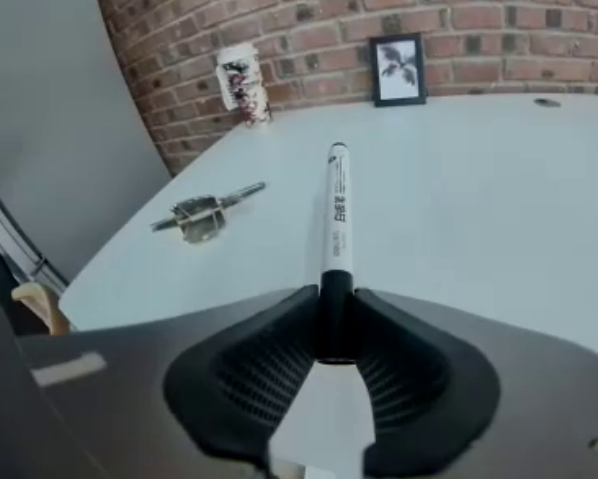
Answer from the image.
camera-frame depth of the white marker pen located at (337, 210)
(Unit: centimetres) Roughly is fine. approx. 14 centimetres
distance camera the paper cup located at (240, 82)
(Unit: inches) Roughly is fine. approx. 17 inches
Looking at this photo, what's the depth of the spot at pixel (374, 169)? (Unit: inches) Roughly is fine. approx. 12 inches
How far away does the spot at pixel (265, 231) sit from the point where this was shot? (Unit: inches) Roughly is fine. approx. 11 inches
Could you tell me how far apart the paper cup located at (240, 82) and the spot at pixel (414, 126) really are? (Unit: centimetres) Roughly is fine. approx. 36 centimetres
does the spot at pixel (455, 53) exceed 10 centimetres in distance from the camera yep
